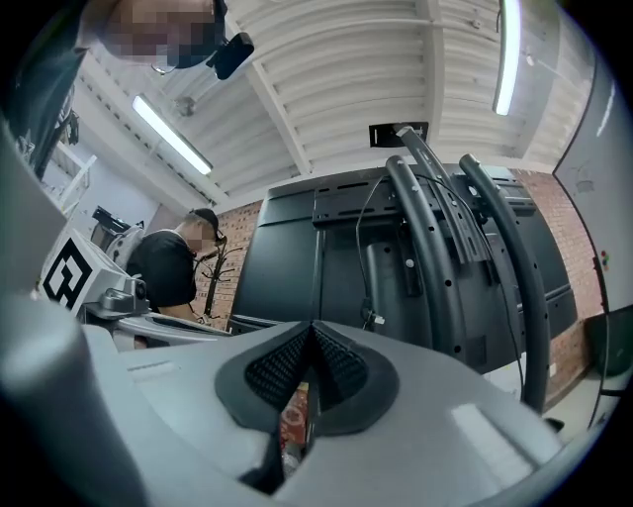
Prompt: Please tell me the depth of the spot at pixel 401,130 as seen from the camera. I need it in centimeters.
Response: 39.8 centimeters.

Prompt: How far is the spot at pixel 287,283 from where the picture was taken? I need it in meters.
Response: 0.373 meters.

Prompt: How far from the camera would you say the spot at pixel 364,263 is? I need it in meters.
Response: 0.334 meters.

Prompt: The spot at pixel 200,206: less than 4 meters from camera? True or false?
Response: True.

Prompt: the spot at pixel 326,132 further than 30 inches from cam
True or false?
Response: True.

